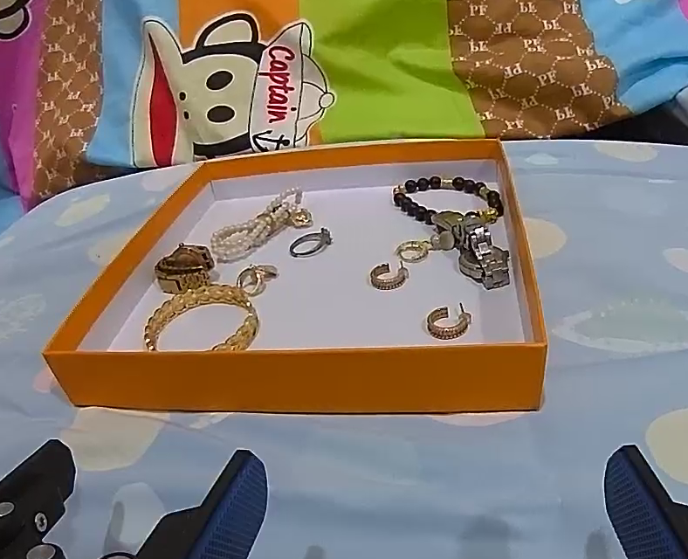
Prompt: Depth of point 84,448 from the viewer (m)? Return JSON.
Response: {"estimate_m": 0.203}

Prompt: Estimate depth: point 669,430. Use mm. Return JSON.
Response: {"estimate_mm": 160}

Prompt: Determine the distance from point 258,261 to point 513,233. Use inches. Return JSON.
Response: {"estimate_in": 5.5}

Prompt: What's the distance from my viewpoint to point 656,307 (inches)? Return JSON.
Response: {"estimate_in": 8.4}

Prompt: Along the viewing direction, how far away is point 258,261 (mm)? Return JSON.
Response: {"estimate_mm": 306}

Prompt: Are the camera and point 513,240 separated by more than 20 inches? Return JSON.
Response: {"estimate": false}

